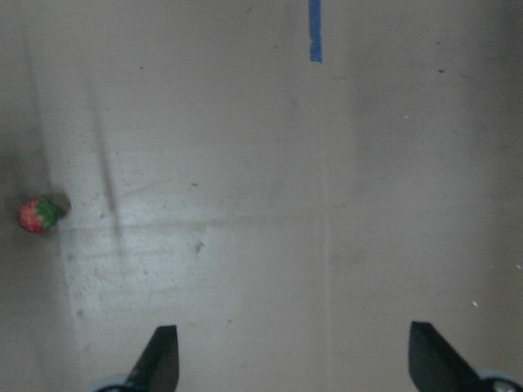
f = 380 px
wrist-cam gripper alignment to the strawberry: 8.4 inches left, 0.9 inches up
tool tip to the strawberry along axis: 7.0 inches
